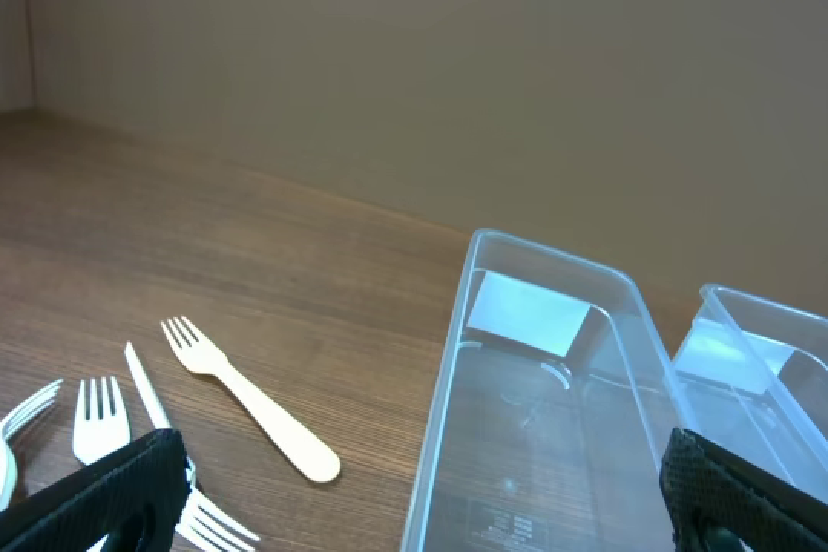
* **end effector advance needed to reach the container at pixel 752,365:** 9.0 in
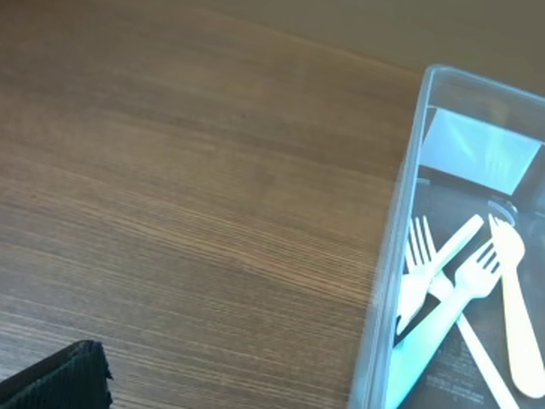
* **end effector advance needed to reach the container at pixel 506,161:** 12.2 in
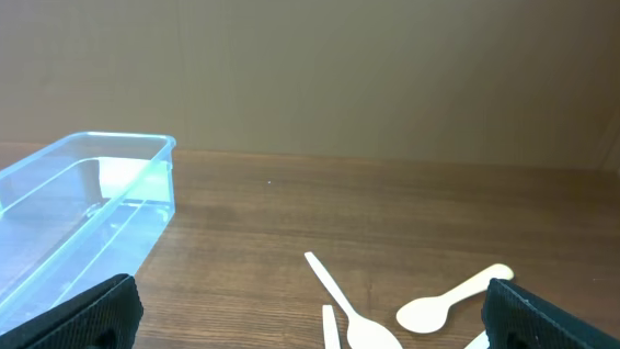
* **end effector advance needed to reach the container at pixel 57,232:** 10.5 in
